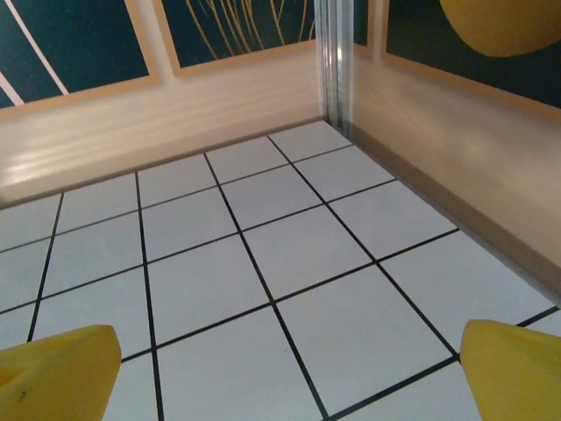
camera to the surface at [36, 73] distance pls
In mm, please. 424 mm
Which lies at a shorter distance from the camera: the surface at [429, 147] or the surface at [498, 298]? the surface at [498, 298]
Depth check: which is nearer the camera, the surface at [26, 231] or the surface at [281, 142]? the surface at [26, 231]
depth from camera for the surface at [54, 23]
In mm, please. 405 mm
Let me check the distance from the surface at [429, 147] to the surface at [26, 231]. In mm, please. 499 mm
